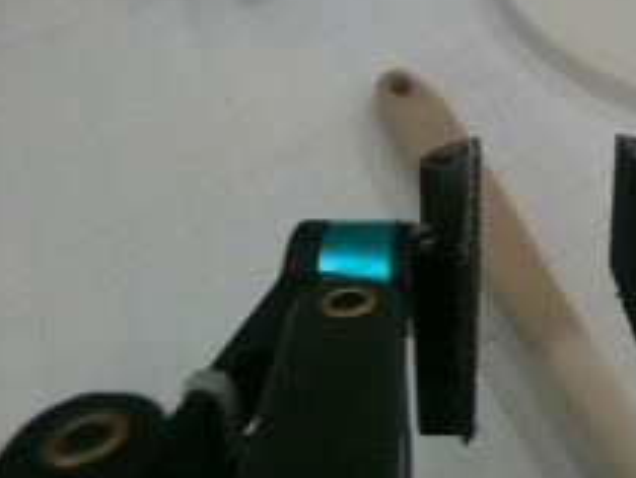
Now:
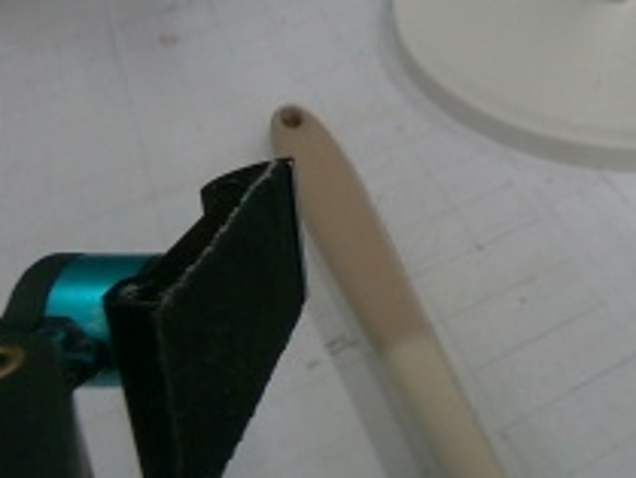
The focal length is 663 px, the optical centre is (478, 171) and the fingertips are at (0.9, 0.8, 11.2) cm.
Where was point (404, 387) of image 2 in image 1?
[561, 385]
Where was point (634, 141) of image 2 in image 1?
out of view
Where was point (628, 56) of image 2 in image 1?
out of view
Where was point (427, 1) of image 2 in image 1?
out of view
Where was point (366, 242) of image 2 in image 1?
[499, 222]
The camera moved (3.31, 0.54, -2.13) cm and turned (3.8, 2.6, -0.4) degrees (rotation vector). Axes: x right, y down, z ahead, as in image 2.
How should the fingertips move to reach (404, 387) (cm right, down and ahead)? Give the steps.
Match in image 1: (561, 385)
Lens distortion: small
Corrected for the turn = (561, 385) rotated by (-3.8, -2.6, 0.4) degrees = (531, 434)
Parallax in x = 531 - 404 = 127 px
Pixels from centre = 531 - 478 = 53 px
Depth = (focal length * move right - pixels from centre * move ahead) / parallax = (663 * 3.31 - 53 * (-2.13)) / 127 = (2194.53 - (-112.89)) / 127 = 2307.42 / 127 = 18.2 cm
Right of the camera = (x - centre x) * depth / focal length = (404 - 478) * 18.2 / 663 = -2.0 cm
Down from the camera = (y - centre y) * depth / focal length = (387 - 171) * 18.2 / 663 = 5.9 cm
Offset = (right, down, depth) - fingertips = (-2.0, 5.9, 18.2) - (0.9, 0.8, 11.2) = (-2.9, 5.1, 7.0) cm
If I closed now, would that point be between the fingertips? no
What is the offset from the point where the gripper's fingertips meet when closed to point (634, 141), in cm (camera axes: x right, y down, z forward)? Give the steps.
Match in image 1: out of view, so can't triangulate
Depth ~ 24.2 cm
Right of the camera = (x - centre x) * depth / focal length = (634 - 478) * 24.2 / 663 = 5.7 cm
Down from the camera = (y - centre y) * depth / focal length = (141 - 171) * 24.2 / 663 = -1.1 cm
Offset = (right, down, depth) - fingertips = (5.7, -1.1, 24.2) - (0.9, 0.8, 11.2) = (4.8, -1.9, 13.0) cm
If I closed now, would that point be between the fingertips? no
